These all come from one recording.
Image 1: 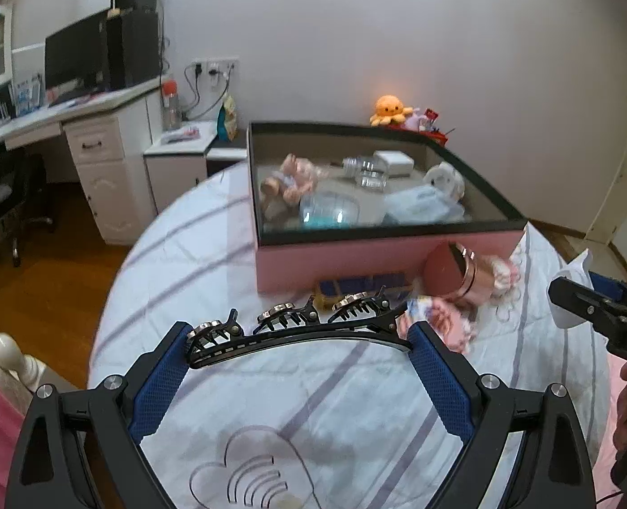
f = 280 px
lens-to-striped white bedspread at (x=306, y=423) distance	136 millimeters
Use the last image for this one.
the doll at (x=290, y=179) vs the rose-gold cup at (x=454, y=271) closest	the rose-gold cup
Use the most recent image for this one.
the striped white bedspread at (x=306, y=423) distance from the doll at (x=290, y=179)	209 millimeters
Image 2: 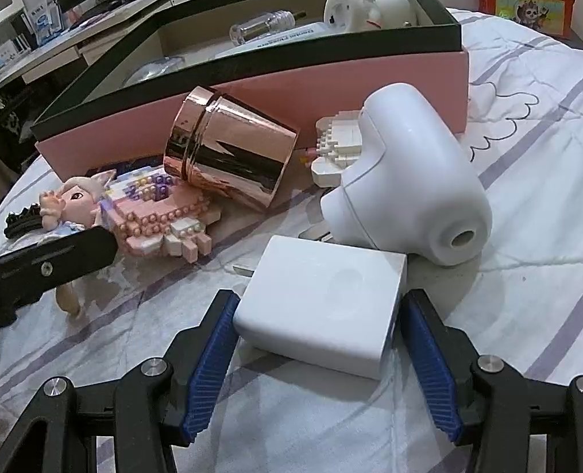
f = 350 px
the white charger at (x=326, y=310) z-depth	104 millimeters
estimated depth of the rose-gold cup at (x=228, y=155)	144 millimeters
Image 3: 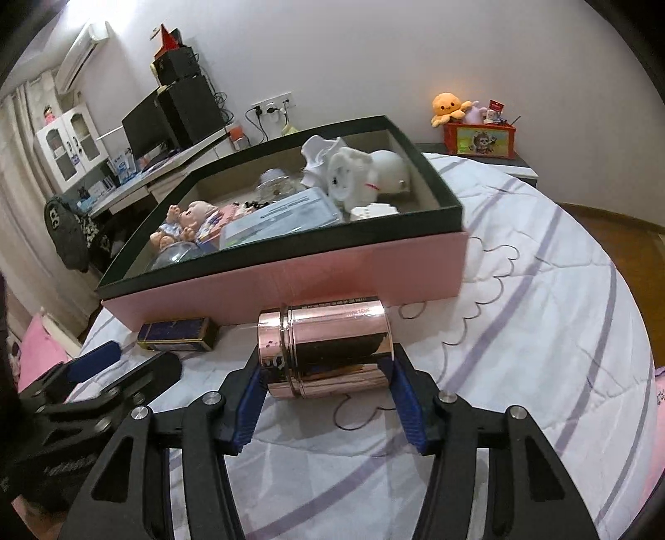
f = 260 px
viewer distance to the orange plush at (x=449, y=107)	804 millimeters
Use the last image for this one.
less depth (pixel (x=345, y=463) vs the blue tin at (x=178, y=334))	pixel (x=345, y=463)
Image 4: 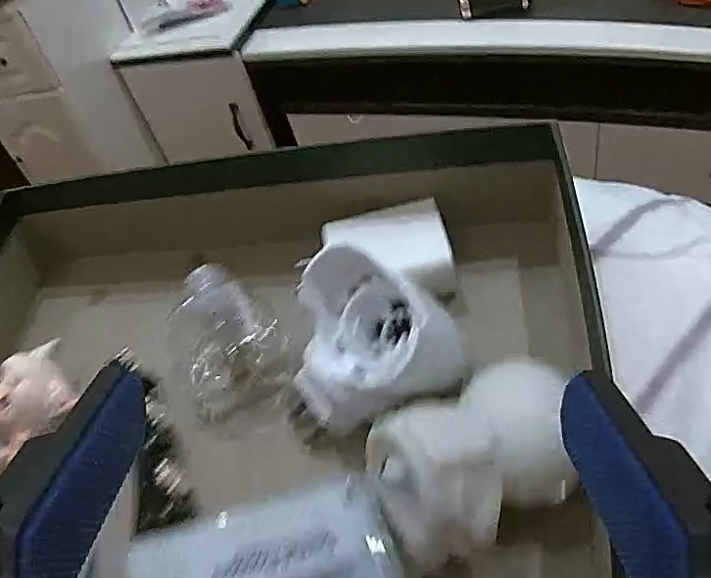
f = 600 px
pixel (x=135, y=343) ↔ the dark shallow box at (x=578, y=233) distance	200 millimeters
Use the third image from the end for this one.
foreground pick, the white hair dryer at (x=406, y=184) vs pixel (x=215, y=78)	the white hair dryer at (x=406, y=184)
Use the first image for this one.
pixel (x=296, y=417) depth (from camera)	138 millimeters
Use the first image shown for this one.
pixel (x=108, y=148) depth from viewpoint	801 millimeters
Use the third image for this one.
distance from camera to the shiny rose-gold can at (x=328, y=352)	98 millimeters
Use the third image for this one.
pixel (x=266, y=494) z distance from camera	89 millimeters
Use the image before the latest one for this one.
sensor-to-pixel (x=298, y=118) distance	1155 millimeters
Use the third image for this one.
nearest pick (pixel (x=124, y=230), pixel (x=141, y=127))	pixel (x=141, y=127)
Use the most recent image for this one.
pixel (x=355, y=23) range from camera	1011 millimeters
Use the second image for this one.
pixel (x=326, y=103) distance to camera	163 millimeters
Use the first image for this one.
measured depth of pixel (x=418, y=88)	1193 millimeters
